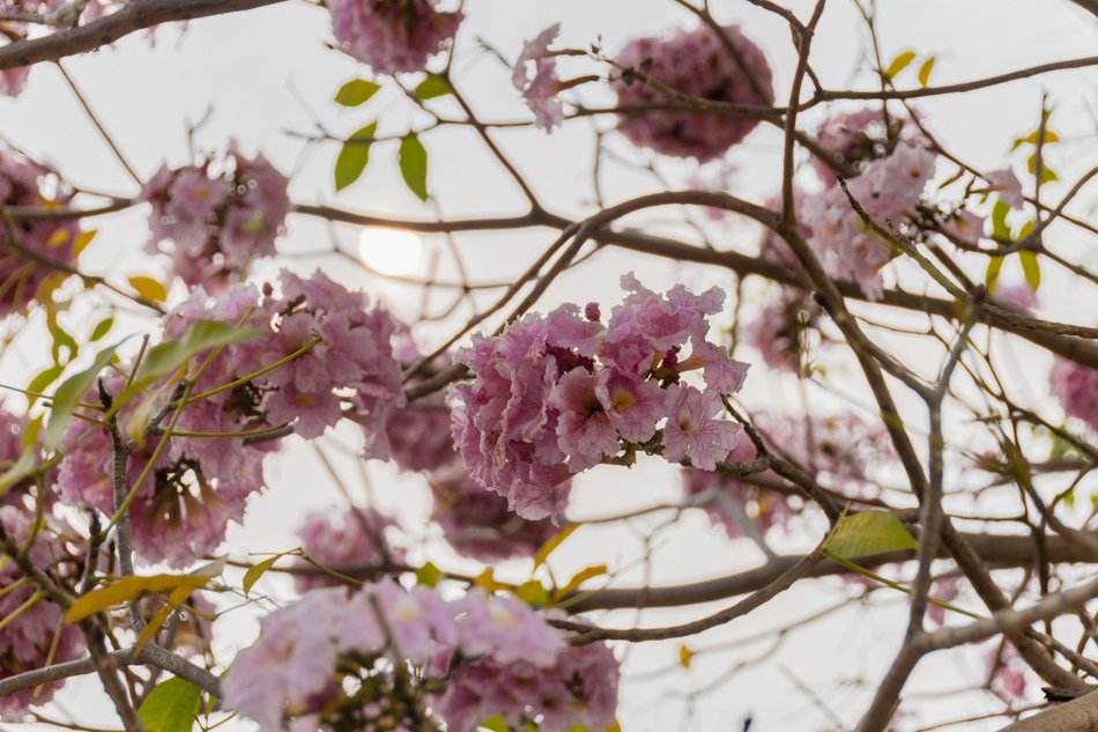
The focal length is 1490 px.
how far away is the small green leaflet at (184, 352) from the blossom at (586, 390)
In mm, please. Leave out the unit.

246

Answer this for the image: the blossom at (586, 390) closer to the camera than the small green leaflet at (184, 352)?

no

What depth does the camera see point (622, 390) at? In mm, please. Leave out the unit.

861

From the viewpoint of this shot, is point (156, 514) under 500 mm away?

no

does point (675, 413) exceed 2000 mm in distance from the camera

no

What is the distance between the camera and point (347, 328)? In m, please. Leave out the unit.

1.090

